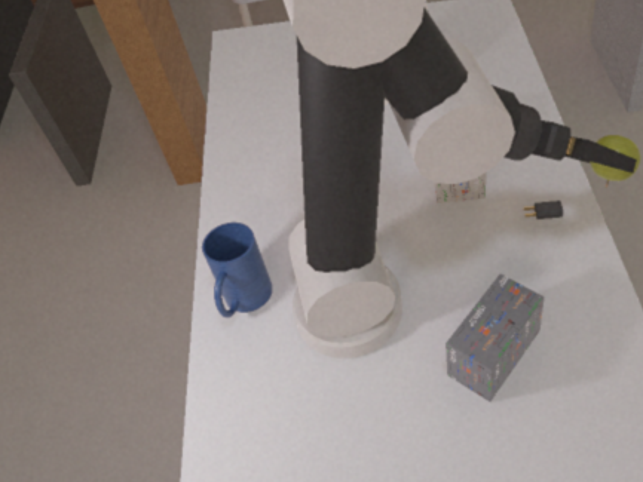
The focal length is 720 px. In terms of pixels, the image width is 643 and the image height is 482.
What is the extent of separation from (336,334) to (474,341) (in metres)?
0.174

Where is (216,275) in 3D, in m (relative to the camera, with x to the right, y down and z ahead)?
(-0.131, 0.042, 0.951)

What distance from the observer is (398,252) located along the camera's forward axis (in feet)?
3.364

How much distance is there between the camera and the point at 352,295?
0.849m

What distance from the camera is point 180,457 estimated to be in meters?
1.911

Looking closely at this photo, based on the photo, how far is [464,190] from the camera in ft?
3.434

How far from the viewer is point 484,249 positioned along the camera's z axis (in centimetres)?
100.3

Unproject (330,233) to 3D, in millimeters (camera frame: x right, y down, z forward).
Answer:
(11, -9, 791)

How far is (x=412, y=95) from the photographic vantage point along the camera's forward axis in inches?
26.32

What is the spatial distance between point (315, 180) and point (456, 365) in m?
0.293

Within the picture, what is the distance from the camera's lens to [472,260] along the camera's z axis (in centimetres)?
99.6

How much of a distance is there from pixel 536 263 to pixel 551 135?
0.871ft

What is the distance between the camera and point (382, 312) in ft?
2.918

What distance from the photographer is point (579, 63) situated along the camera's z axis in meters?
2.601

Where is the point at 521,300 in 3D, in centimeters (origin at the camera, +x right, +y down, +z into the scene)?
(24.1, 7.2, 85.0)
